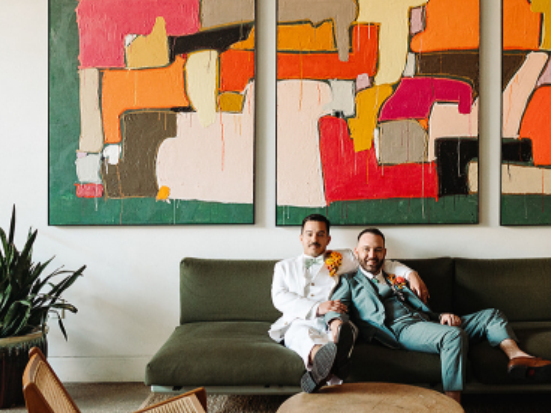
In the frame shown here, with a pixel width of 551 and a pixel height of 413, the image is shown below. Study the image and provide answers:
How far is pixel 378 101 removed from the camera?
4.37 meters

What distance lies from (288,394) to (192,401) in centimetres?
83

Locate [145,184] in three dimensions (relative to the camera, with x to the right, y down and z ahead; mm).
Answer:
(-762, -129, 4536)

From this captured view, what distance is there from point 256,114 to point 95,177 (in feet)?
3.40

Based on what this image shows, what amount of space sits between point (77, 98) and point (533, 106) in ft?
8.96

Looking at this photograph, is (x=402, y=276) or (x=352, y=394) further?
(x=402, y=276)

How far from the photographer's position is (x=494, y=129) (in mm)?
4353

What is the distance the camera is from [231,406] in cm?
404

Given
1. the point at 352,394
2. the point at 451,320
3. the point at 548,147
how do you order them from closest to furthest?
the point at 352,394
the point at 451,320
the point at 548,147

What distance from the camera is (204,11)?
14.7 feet

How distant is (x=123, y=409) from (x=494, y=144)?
2.61 m

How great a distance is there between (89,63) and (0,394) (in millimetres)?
1933

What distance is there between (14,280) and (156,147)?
1.08 meters

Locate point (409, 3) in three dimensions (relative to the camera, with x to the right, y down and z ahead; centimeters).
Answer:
(80, -121, 435)

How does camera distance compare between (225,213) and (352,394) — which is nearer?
(352,394)

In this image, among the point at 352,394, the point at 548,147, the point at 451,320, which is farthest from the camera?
the point at 548,147

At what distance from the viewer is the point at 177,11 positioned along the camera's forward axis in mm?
4491

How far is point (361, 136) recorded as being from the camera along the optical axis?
14.4ft

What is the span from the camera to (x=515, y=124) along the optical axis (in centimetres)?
432

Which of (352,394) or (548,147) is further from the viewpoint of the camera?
(548,147)

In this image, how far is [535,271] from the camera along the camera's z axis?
13.5ft

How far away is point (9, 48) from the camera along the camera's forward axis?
4629mm

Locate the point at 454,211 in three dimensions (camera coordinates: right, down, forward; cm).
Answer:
(109, 3, 438)
